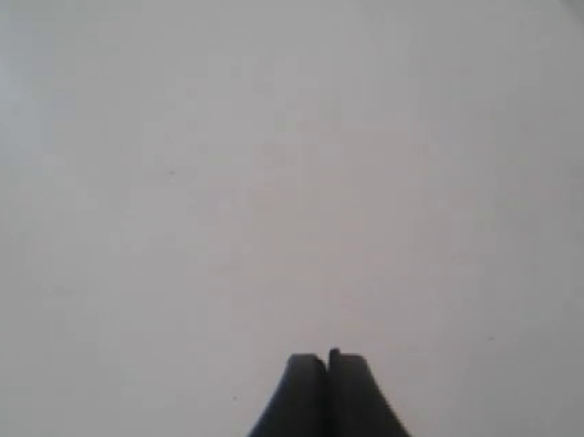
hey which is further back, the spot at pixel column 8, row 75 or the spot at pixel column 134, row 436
The spot at pixel column 8, row 75.
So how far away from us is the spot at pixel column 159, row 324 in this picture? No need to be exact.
26 cm.
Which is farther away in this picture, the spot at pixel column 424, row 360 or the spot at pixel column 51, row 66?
The spot at pixel column 51, row 66.
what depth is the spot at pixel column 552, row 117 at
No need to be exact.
31 cm.
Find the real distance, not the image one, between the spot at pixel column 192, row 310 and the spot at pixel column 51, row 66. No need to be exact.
19 cm.
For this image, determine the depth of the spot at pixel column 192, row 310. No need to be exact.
26 cm.
